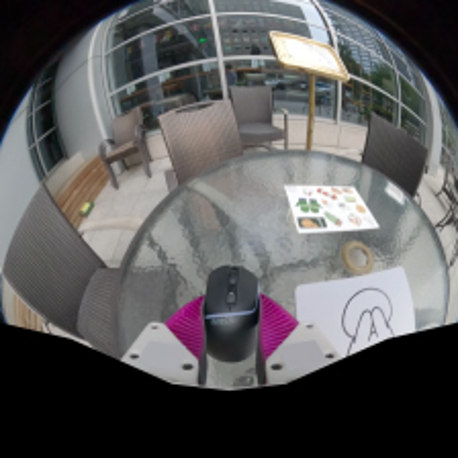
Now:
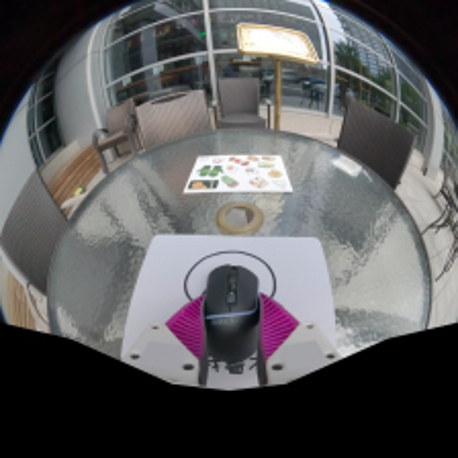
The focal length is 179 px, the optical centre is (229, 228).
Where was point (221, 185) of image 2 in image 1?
[329, 223]
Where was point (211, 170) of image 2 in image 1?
[310, 205]
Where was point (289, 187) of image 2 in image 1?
[375, 222]
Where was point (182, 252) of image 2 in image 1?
[332, 300]
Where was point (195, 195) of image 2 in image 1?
[309, 234]
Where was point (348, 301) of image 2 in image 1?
[418, 306]
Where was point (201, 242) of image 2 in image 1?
[343, 287]
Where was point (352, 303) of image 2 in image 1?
[419, 306]
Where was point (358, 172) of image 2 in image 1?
[403, 200]
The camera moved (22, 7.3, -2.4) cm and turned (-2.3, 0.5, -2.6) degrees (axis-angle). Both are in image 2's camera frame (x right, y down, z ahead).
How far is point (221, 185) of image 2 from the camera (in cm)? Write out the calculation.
Same point in image 1: (329, 223)
Lens distortion: too large to triangulate
Estimated depth ≈ 35.7 cm
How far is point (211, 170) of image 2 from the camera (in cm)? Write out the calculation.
Same point in image 1: (310, 205)
Lens distortion: too large to triangulate
Estimated depth ≈ 39.6 cm
